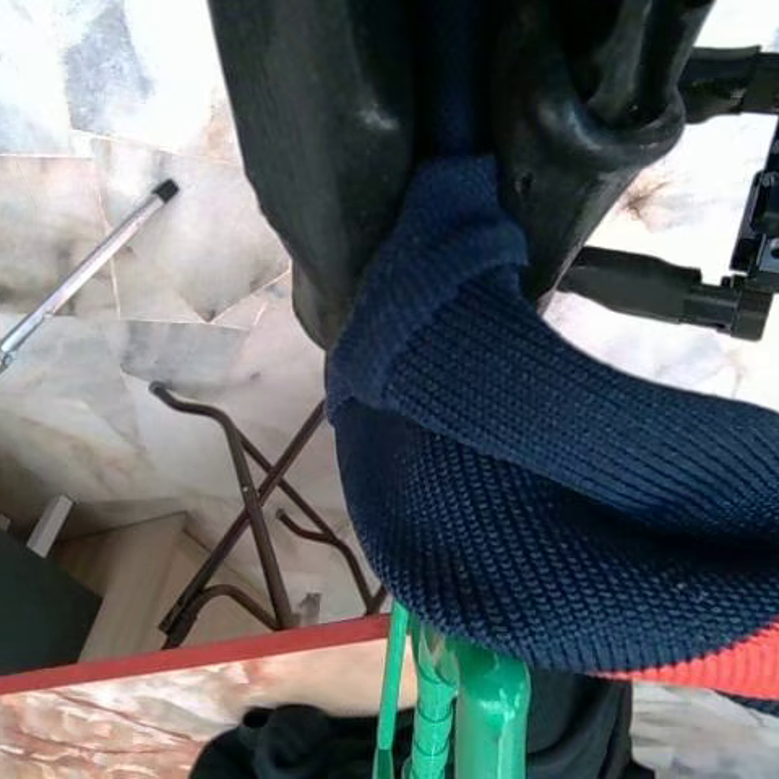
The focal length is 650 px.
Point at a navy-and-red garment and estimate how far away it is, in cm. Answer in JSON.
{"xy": [576, 515], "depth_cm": 5.8}
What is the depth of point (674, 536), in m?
0.059
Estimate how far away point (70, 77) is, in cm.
85.4
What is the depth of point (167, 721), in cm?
59.8
